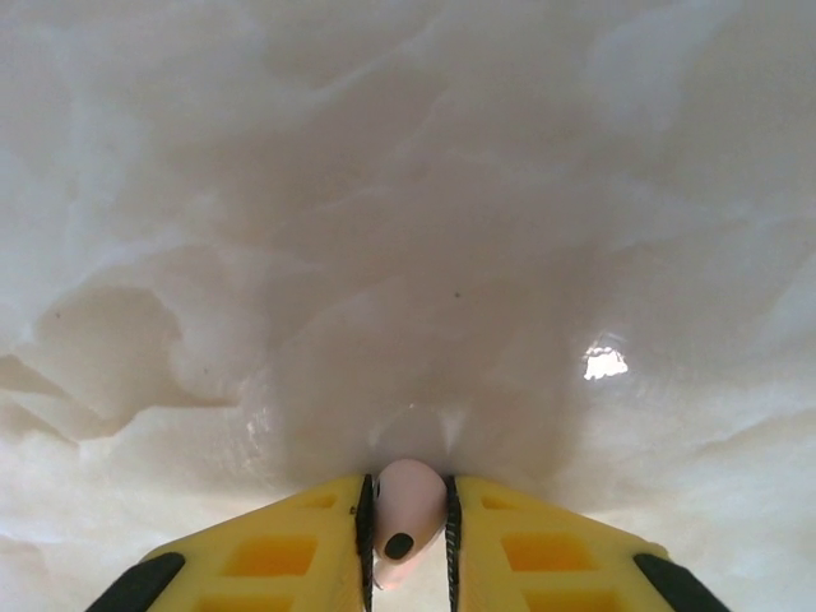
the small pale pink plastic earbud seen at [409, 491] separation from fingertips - 10 millimetres.
